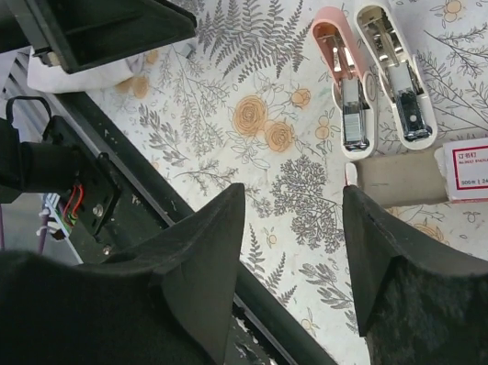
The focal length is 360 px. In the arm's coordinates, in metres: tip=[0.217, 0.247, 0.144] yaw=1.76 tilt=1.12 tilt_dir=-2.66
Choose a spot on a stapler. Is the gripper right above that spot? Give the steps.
Stapler: pixel (353, 81)
Going straight down, the gripper lands at: (391, 200)
Error right in the image ≈ -0.019 m
Error up in the image ≈ 0.089 m
Image right, in the arm's axes = (cos(yaw), sin(yaw)) = (cos(1.76), sin(1.76)) = (-0.188, 0.982)
Image up, in the arm's axes = (-sin(yaw), cos(yaw)) = (-0.982, -0.188)
Move = error right · image right + error up · image up = -0.019 · (-0.188, 0.982) + 0.089 · (-0.982, -0.188) = (-0.084, -0.035) m
Target = tip + move = (0.217, 0.247) + (-0.084, -0.035) = (0.133, 0.212) m
Length of the move = √((-0.084)² + (-0.035)²) = 0.091 m
Lined up (within 0.02 m)? 0.091 ≥ 0.02, so no
